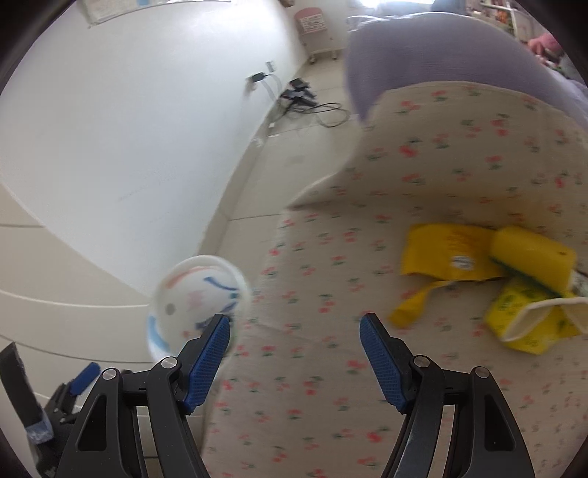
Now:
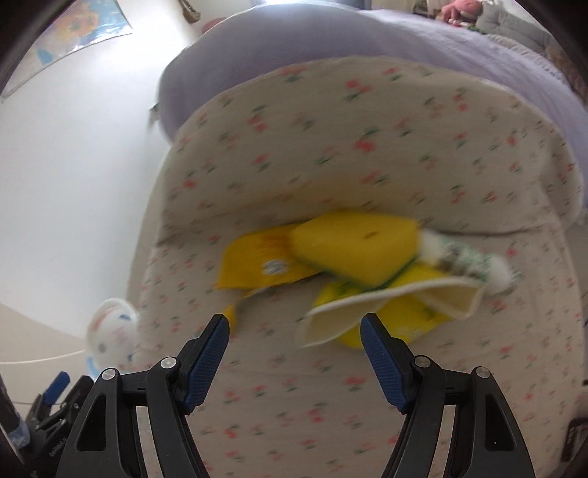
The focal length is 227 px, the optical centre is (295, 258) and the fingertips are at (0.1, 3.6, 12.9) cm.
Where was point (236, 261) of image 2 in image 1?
[425, 248]
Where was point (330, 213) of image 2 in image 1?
[514, 226]
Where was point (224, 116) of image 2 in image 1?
[470, 104]
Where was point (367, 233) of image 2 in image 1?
[559, 251]
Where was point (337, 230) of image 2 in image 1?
[536, 243]
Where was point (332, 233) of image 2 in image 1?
[535, 244]
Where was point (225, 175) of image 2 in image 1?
[455, 159]
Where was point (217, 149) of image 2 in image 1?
[456, 131]
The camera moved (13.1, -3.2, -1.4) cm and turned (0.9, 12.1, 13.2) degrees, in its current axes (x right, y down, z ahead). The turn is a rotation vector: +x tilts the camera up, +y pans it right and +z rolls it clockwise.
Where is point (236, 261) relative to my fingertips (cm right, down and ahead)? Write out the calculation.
Same point in image 1: (425, 248)
Lens distortion: too large to triangulate
Depth by eye ≈ 21.5 cm
Right of the camera = (x − centre x) × depth ÷ focal length = (236 − 295) × 21.5 ÷ 227 = -5.6 cm
Down from the camera = (y − centre y) × depth ÷ focal length = (261 − 258) × 21.5 ÷ 227 = 0.3 cm
Offset = (right, down, depth) − fingertips = (-5.6, 0.3, 21.5) − (0.1, 3.6, 12.9) = (-5.7, -3.3, 8.6) cm
Would the fingertips close on that exact spot? no
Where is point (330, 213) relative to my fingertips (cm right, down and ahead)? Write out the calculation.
Same point in image 1: (514, 226)
Lens distortion: too large to triangulate
Depth by eye ≈ 19.0 cm
Right of the camera = (x − centre x) × depth ÷ focal length = (330 − 295) × 19.0 ÷ 227 = 2.9 cm
Down from the camera = (y − centre y) × depth ÷ focal length = (213 − 258) × 19.0 ÷ 227 = -3.8 cm
Offset = (right, down, depth) − fingertips = (2.9, -3.8, 19.0) − (0.1, 3.6, 12.9) = (2.8, -7.4, 6.1) cm
Would the fingertips close on that exact spot? no
